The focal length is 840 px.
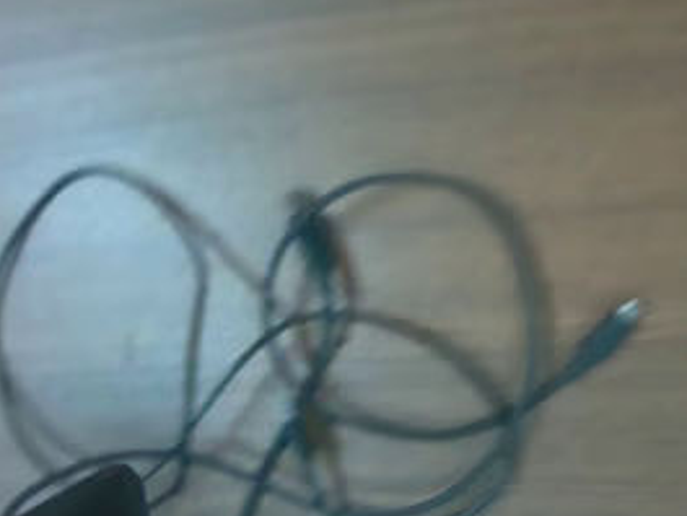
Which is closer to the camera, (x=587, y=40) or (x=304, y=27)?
(x=587, y=40)

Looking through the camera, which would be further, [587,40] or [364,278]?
[364,278]

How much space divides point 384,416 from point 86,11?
0.24 meters

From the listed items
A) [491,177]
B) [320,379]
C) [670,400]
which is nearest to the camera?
[670,400]

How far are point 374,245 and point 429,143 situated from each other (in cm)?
5.0

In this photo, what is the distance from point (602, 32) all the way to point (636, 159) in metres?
0.06

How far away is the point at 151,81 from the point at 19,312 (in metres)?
0.13

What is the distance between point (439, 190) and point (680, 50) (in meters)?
0.12

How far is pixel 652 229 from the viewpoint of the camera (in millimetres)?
329

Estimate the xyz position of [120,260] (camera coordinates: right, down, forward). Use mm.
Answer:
(-100, 0, 418)

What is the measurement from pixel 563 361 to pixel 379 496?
9.8 centimetres

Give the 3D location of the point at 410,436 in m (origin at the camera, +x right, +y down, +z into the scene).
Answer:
(0.030, 0.076, 0.363)

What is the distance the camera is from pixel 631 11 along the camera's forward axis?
33.6 centimetres

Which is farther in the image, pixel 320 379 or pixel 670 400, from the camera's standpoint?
pixel 320 379

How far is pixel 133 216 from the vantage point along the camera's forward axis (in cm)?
41.7

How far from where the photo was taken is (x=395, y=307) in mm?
368

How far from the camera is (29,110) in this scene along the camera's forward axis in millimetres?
440

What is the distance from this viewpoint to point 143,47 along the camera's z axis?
420 millimetres

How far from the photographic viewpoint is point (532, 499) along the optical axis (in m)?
0.34

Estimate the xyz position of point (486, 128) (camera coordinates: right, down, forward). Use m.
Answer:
(0.062, -0.056, 0.357)

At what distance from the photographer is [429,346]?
1.188 feet

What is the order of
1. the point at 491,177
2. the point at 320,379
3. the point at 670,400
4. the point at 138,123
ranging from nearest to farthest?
the point at 670,400 < the point at 491,177 < the point at 320,379 < the point at 138,123

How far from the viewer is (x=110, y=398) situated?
0.42 metres
